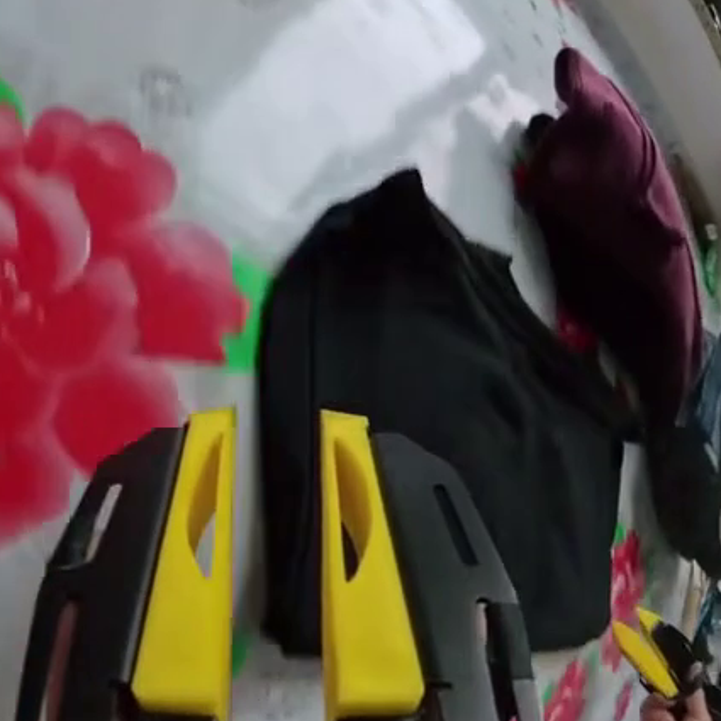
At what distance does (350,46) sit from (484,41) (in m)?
0.361

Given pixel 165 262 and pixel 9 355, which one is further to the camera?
pixel 165 262

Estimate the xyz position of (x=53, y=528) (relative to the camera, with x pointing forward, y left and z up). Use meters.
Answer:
(0.182, 0.142, -0.076)

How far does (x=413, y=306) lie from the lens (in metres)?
0.379

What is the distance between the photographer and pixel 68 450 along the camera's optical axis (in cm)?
19.6

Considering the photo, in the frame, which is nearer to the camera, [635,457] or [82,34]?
[82,34]

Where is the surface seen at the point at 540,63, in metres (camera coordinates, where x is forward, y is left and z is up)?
(0.814, -0.361, 0.577)

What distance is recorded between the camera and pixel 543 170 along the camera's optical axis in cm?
54.7

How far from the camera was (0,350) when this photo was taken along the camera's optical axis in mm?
183

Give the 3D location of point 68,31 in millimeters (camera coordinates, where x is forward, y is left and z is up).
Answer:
(231, 175, 219)

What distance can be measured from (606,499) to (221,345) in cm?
56.8

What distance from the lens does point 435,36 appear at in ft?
1.770

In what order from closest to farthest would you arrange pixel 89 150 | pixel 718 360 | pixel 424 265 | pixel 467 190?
pixel 89 150 < pixel 424 265 < pixel 467 190 < pixel 718 360

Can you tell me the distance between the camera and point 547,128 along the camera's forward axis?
575 mm

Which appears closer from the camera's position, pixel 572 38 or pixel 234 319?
pixel 234 319

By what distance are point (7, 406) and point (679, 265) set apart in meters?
0.725

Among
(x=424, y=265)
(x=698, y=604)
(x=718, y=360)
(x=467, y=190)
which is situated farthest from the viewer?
(x=698, y=604)

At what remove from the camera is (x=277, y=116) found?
0.331 meters

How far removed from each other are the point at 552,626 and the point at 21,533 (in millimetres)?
537

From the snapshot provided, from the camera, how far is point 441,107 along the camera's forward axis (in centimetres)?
49.8

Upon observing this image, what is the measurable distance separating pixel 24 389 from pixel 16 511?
2.28 inches

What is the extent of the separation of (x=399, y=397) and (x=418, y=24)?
476mm

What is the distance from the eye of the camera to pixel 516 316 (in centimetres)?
50.0
